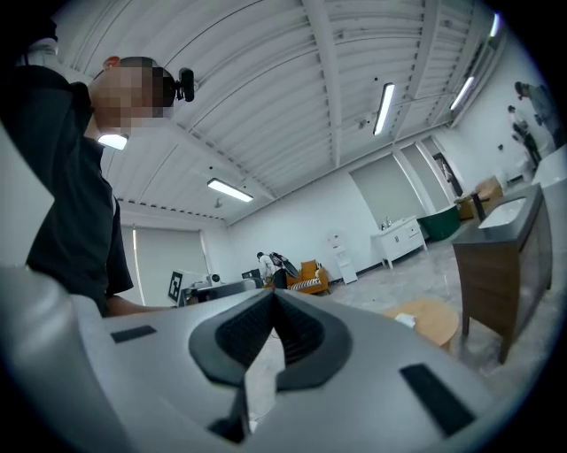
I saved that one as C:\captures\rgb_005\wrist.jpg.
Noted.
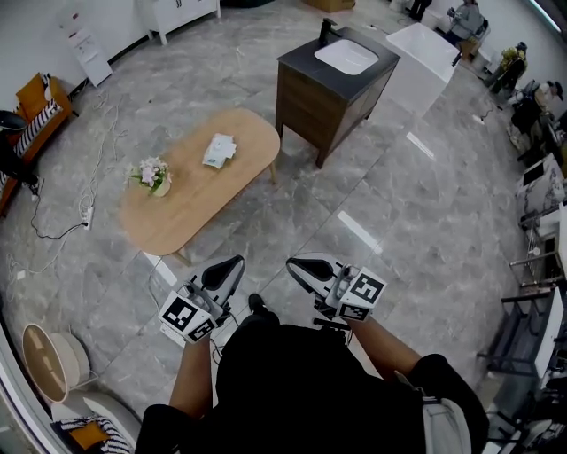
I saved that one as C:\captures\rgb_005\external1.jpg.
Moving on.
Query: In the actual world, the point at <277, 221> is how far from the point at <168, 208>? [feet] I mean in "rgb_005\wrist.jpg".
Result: 9.2
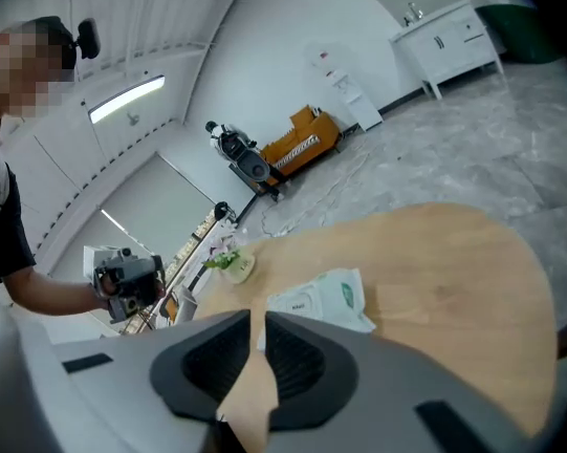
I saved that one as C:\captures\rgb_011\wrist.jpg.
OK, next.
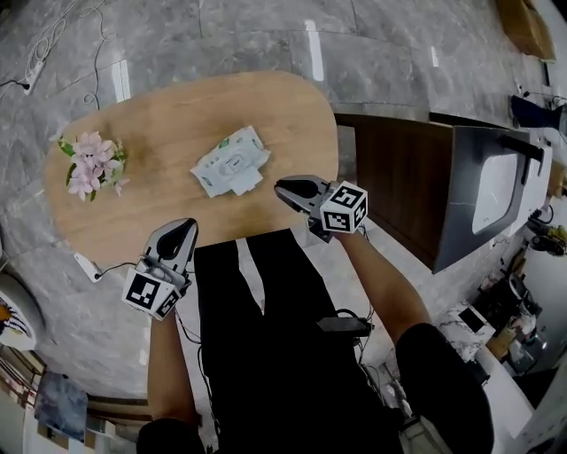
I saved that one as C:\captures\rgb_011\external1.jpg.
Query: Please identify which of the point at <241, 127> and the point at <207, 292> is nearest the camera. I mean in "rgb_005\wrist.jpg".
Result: point at <207, 292>
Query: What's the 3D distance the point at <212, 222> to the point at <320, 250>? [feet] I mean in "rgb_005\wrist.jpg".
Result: 10.4
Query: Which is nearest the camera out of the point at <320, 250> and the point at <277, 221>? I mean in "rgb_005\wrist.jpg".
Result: point at <320, 250>
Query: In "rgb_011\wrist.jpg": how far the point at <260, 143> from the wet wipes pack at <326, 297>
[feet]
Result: 11.0
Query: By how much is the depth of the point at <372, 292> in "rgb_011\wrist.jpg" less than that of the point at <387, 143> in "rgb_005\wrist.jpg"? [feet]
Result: 7.8
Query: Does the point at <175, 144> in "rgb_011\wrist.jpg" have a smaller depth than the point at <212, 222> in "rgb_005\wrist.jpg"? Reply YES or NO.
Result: YES
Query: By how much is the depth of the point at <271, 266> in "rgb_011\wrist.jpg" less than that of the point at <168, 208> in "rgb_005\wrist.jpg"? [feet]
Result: 6.8
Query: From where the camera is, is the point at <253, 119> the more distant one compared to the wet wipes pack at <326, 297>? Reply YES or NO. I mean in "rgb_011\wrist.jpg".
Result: YES
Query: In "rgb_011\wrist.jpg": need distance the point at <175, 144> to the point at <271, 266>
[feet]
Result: 13.0
